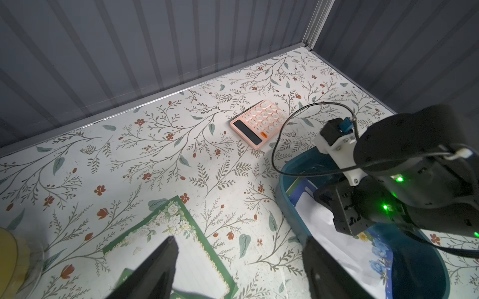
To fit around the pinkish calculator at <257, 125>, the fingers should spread 8.8 centimetres.
